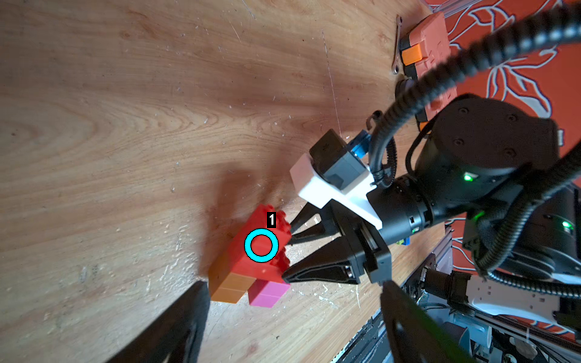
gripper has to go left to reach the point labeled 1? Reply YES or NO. YES.
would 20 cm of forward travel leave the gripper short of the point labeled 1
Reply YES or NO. NO.
